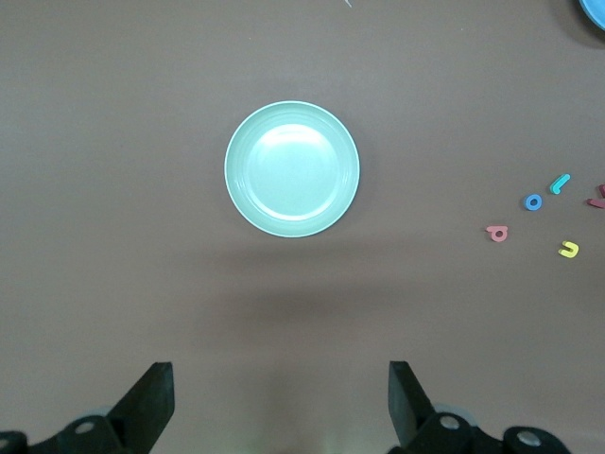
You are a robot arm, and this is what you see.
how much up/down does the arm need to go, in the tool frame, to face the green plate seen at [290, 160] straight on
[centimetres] up: 13.4
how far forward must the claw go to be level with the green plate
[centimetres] 40.0
